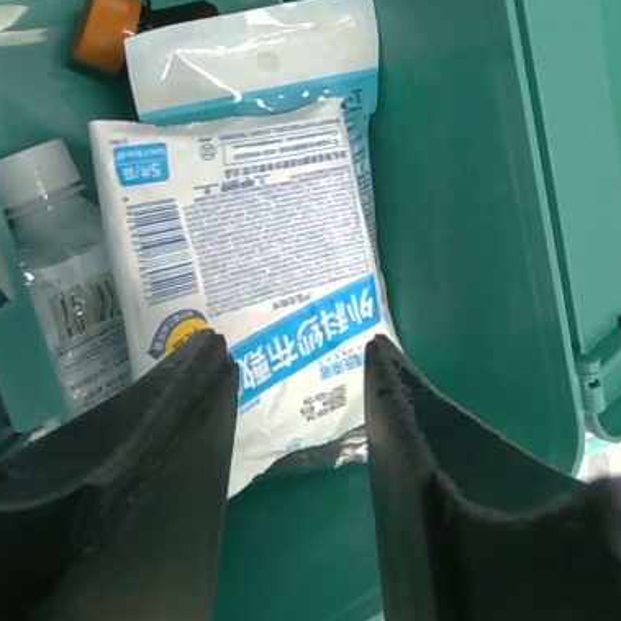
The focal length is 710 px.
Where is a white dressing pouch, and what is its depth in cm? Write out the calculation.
Position in the image: (240, 248)
Endpoints: (218, 119), (283, 455)
Span in the image = √((283 − 218)² + (455 − 119)²) = 342 px
True span ≈ 10.6 cm
Depth = focal length × true span / span in the image = 710 × 10.6 / 342 = 22.0 cm
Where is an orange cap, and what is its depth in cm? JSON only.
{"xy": [108, 18], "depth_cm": 23.9}
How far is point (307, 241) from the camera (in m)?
0.231
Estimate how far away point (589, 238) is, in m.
0.312
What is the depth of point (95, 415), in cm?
9.8
